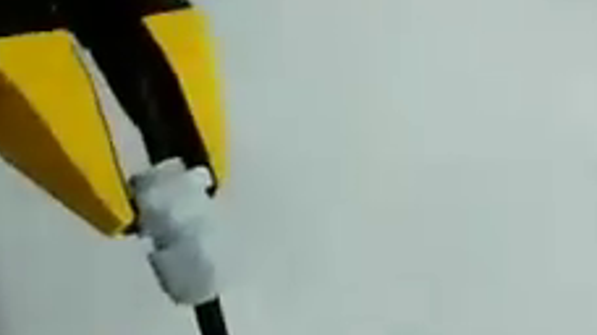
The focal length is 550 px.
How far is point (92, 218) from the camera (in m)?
0.12
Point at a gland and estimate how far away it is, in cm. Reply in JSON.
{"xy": [174, 234], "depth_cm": 11.9}
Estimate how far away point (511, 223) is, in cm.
39.7
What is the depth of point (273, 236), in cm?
35.4
